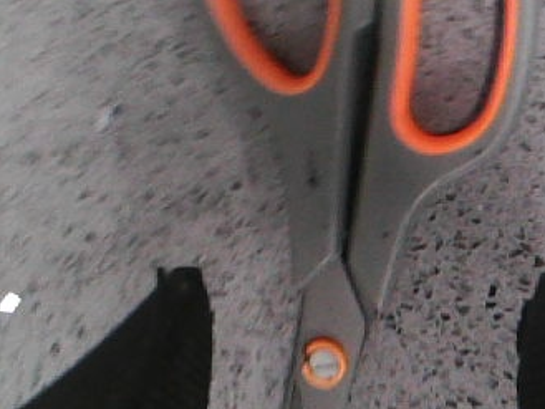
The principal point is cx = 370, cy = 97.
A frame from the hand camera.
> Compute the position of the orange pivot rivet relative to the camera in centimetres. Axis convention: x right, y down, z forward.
(-1.1, 5.9, 18.9)
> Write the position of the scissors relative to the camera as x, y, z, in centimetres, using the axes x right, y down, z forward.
(-0.2, 1.4, 18.2)
